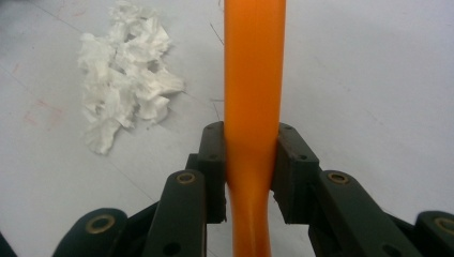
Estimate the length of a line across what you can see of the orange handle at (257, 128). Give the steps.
Actual span ≈ 2.0 cm
Edges: (225, 128), (277, 128)
Span in the image = 277 - 225 = 52 px
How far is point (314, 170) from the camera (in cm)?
7.5
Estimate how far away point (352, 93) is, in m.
0.185
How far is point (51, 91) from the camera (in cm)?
26.0
